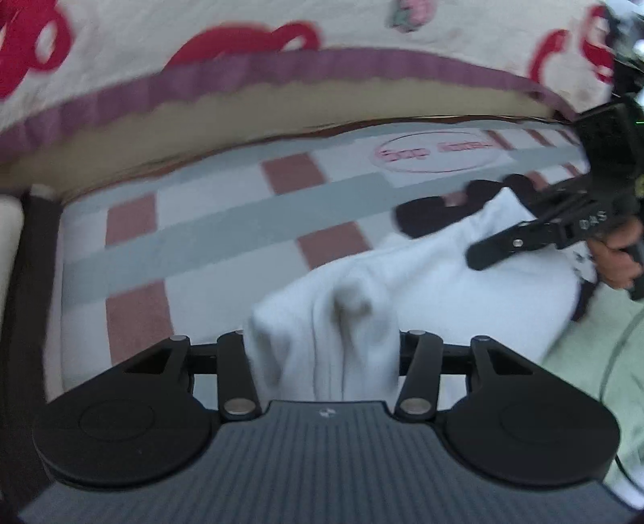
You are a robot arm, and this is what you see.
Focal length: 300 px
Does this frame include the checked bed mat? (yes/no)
Yes

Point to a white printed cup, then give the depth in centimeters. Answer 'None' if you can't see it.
None

